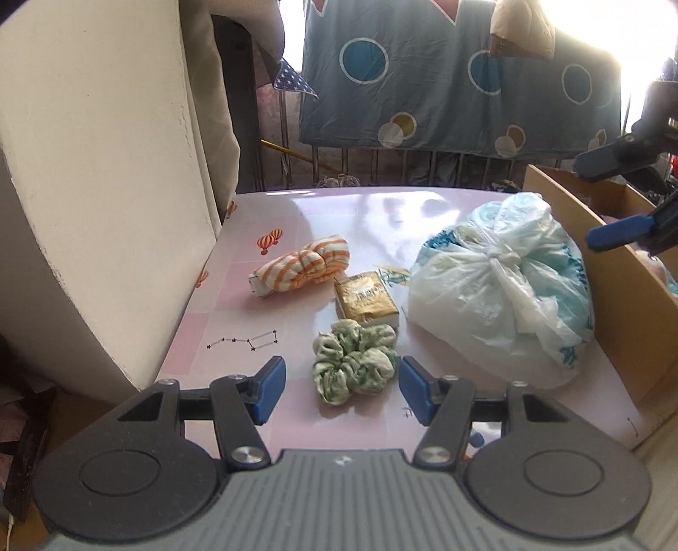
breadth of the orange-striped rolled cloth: 5 cm.
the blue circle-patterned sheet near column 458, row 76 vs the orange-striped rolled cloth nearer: The orange-striped rolled cloth.
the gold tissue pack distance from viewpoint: 33 cm.
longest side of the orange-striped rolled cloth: 13 cm.
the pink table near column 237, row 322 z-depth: 35 cm.
